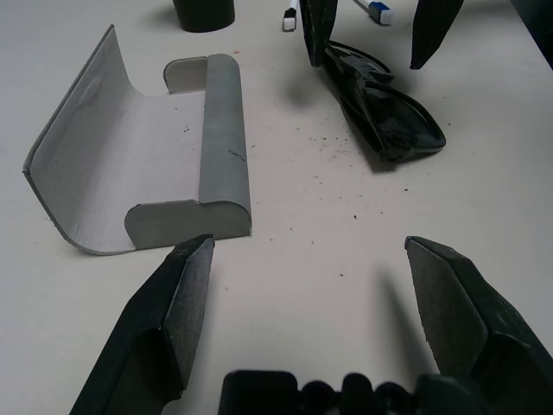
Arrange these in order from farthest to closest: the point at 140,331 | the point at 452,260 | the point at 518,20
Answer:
the point at 518,20 → the point at 452,260 → the point at 140,331

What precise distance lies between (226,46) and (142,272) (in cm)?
24.4

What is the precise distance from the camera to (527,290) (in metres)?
0.130

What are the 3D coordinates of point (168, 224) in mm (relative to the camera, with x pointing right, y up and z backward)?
(-50, -6, -152)

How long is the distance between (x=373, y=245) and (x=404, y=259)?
0.56 inches

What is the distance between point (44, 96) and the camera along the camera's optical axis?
0.278m

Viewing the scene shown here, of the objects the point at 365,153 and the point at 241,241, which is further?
the point at 365,153

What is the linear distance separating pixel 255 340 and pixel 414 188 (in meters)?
0.107

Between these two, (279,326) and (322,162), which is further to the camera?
(322,162)

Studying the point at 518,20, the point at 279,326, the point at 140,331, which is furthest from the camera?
the point at 518,20

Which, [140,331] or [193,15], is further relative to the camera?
[193,15]

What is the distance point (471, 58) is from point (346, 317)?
23.8cm

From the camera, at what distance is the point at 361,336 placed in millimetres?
124

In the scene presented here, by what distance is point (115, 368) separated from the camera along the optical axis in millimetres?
65

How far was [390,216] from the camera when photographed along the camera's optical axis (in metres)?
0.160

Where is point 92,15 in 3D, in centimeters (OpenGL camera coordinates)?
(-23.1, 24.1, -41.2)

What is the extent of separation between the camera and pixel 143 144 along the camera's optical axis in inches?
8.53

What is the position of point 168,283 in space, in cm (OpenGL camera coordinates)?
(-2.9, -1.9, -8.9)

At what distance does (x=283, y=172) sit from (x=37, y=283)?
0.429 feet

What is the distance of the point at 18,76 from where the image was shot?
309mm

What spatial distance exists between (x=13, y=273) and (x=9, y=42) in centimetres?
35.0

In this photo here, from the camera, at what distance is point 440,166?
7.11 inches

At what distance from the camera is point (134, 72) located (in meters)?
0.293
